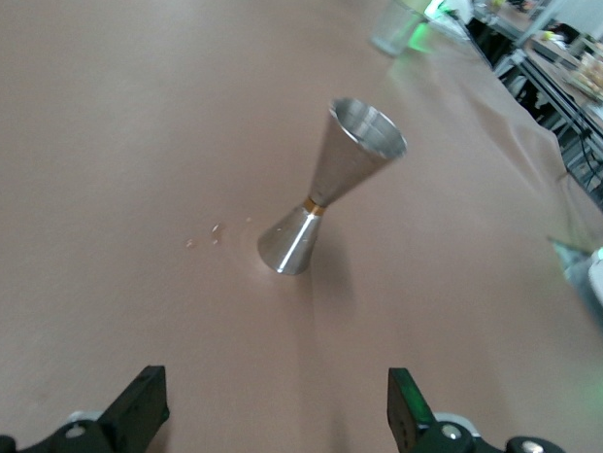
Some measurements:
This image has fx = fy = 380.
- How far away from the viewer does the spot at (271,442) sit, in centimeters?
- It's 18.8 centimeters away.
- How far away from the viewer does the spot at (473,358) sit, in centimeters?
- It's 29.2 centimeters away.
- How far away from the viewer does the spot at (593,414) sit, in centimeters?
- It's 31.2 centimeters away.
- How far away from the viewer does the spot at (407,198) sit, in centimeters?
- It's 40.3 centimeters away.
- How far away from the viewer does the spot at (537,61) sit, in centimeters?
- It's 174.5 centimeters away.
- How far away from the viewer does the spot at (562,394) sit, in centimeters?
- It's 31.1 centimeters away.
